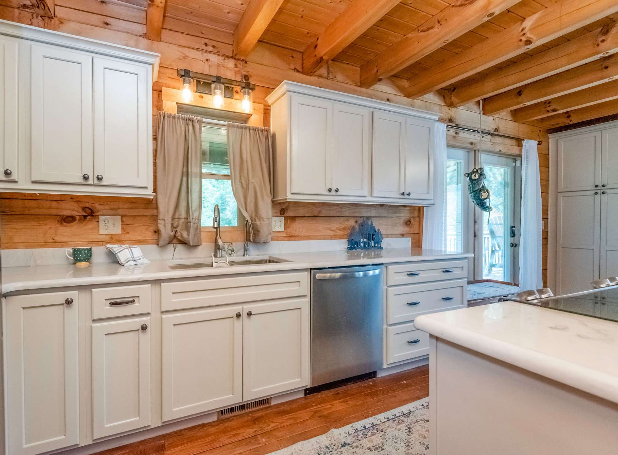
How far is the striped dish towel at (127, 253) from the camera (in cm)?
213.1
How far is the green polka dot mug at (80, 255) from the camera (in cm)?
207.4
